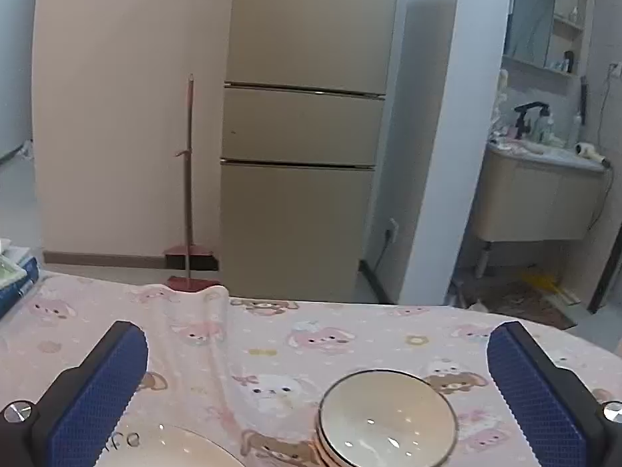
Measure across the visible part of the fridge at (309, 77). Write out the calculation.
Actual size ≈ 50.7 cm
Edges: (227, 69), (386, 86)
Size in pixels = sqrt((386 - 227)^2 + (86 - 69)^2) = 160 px
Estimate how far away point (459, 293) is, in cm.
201.9
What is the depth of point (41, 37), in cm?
138.1
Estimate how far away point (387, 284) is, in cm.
184.7
